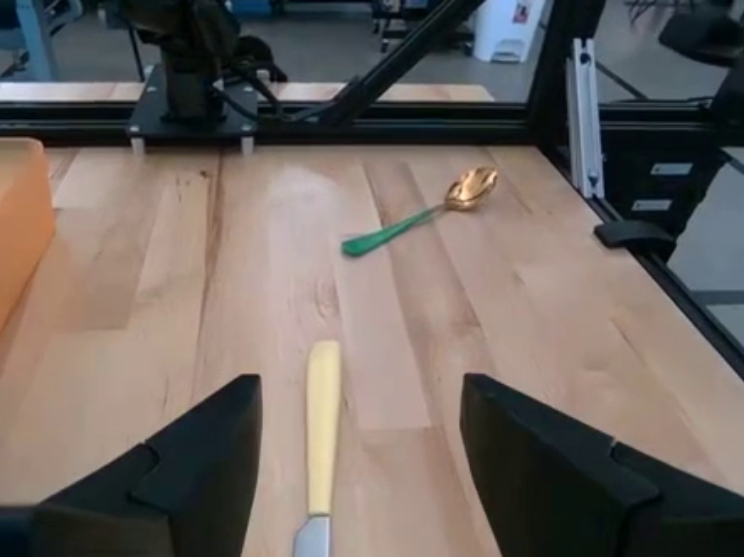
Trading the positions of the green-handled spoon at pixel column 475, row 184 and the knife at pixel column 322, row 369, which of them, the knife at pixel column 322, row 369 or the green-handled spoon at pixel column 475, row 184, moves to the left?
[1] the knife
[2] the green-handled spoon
2
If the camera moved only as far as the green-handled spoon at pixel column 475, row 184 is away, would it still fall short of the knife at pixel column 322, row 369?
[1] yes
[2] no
2
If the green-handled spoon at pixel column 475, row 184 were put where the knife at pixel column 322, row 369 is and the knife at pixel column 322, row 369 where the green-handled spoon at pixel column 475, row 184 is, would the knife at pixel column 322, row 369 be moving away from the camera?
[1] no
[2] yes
2
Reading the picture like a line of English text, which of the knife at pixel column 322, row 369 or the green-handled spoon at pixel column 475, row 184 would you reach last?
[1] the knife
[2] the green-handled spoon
2
